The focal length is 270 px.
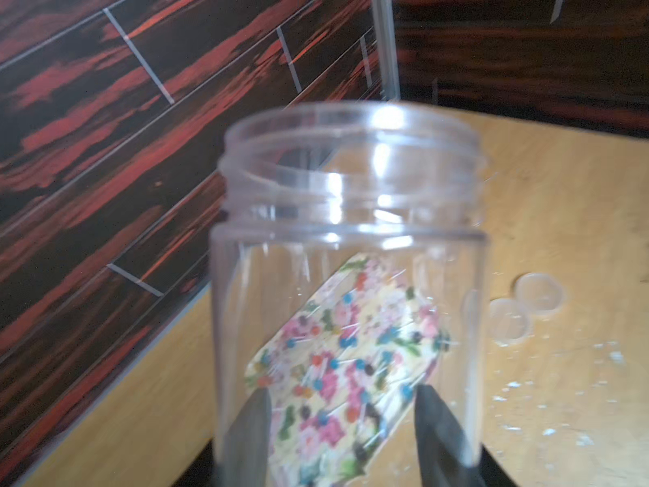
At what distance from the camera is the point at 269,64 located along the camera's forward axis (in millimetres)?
496

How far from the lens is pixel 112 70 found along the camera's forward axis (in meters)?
0.357

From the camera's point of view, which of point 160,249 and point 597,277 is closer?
point 597,277

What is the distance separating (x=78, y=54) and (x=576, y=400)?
675 millimetres

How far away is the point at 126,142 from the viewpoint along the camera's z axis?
39.3cm

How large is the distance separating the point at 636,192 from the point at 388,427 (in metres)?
0.541

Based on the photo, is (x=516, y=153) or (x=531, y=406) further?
(x=516, y=153)

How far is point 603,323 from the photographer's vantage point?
0.318 meters

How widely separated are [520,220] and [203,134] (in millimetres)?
534

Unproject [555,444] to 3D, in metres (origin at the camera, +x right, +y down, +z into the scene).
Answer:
(0.246, 0.200, 0.274)

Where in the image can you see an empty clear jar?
(349, 235)

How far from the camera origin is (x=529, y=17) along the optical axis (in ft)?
1.520

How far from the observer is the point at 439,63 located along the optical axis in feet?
2.025

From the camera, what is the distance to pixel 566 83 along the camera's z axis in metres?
0.488

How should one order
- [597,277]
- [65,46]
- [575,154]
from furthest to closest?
1. [575,154]
2. [597,277]
3. [65,46]

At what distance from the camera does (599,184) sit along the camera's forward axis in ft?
1.375

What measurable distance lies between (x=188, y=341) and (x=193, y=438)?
5.86 inches

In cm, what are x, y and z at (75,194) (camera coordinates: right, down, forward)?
(-32.4, -6.0, 37.5)
